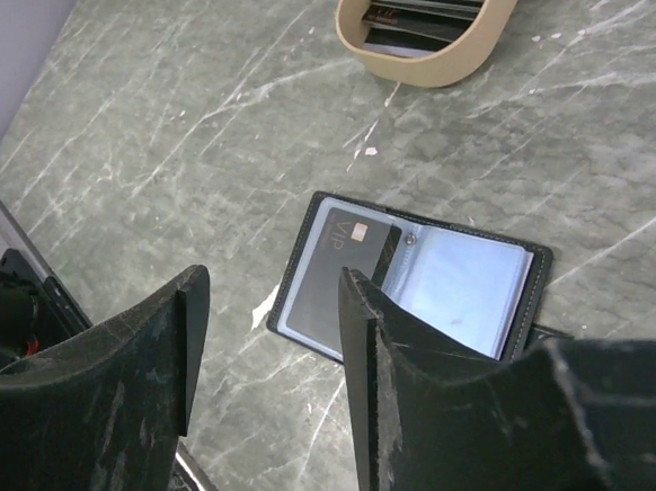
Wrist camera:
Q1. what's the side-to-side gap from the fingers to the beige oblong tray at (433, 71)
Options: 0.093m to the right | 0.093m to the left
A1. 0.093m to the right

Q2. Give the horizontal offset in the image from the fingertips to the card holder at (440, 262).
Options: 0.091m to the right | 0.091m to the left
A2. 0.091m to the right

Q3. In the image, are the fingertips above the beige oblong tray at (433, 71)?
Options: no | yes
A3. no

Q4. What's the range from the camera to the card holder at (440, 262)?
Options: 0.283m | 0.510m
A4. 0.283m

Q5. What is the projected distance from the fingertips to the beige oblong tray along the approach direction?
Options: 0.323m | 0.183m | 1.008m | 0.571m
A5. 0.183m

